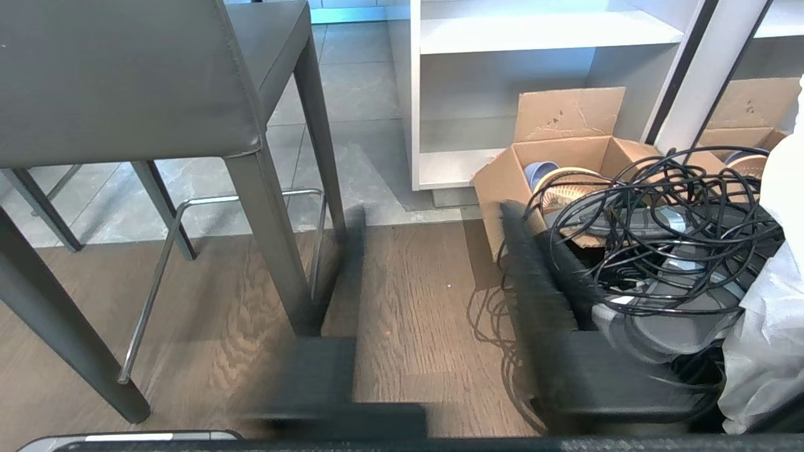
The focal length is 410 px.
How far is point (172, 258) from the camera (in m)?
1.010
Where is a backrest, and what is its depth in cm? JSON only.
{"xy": [127, 88], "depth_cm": 33.9}
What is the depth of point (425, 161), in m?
1.075
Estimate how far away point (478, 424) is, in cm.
70.4
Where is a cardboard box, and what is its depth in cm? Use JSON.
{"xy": [568, 117], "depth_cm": 91.4}
